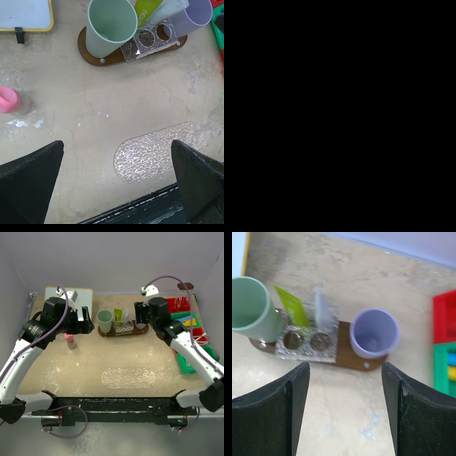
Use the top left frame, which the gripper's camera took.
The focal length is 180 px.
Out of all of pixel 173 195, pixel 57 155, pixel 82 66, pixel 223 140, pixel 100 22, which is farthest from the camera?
pixel 223 140

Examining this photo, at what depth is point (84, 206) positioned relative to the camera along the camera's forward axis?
0.44 meters

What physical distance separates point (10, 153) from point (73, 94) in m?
0.18

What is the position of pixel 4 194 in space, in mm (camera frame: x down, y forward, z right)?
(35, 79, -45)

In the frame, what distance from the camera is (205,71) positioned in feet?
1.78

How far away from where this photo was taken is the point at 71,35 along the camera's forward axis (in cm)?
43.9

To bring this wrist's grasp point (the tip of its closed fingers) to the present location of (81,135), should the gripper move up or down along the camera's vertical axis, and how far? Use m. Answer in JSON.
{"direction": "down", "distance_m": 0.030}

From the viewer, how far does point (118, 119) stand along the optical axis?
0.46 meters

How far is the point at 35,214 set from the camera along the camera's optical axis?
10.5 centimetres

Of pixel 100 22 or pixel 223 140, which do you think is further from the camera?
pixel 223 140

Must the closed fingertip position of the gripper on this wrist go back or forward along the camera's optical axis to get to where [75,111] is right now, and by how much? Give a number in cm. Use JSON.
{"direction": "forward", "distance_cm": 28.8}

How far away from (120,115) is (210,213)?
0.39 meters

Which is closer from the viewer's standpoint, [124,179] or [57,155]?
[57,155]

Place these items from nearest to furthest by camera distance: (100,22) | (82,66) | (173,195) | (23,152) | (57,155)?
(57,155) < (100,22) < (23,152) < (82,66) < (173,195)

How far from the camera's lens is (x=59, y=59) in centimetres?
43.0

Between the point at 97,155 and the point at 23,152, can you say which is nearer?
the point at 23,152

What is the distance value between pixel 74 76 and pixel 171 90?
0.870 feet

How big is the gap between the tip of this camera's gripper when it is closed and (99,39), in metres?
0.22

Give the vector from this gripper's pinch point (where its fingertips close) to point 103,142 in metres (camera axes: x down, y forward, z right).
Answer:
(0.049, 0.304, -0.024)

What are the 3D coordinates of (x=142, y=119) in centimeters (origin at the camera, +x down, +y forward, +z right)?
(1.9, 48.1, 8.2)

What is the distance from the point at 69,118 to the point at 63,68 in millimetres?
118

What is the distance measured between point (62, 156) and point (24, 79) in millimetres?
322

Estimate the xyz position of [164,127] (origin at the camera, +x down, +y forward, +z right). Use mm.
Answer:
(42, 497, 147)

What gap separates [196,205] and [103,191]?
39.1 centimetres

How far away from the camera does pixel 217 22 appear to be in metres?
0.25

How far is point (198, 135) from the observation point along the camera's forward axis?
52.7cm

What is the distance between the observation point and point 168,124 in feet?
1.64
